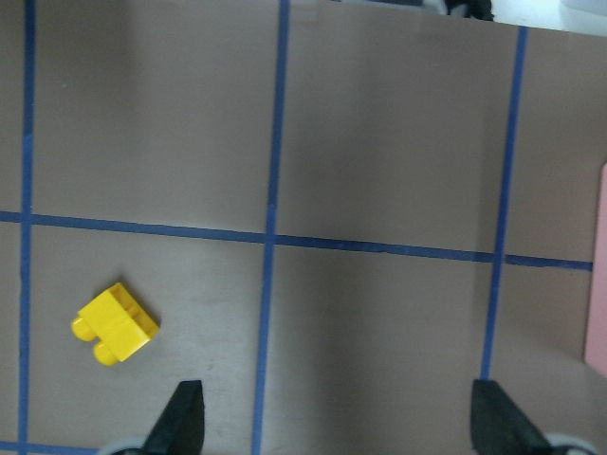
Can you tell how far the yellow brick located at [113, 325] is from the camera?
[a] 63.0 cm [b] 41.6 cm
[b] 41.6 cm
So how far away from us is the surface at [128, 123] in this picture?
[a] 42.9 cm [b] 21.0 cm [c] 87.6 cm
[a] 42.9 cm
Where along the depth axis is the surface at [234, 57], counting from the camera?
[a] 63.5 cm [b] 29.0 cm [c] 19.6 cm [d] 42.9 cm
[d] 42.9 cm
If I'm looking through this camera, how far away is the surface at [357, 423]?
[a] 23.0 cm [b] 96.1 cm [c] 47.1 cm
[c] 47.1 cm
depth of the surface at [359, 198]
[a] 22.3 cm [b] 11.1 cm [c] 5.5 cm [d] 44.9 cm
[d] 44.9 cm
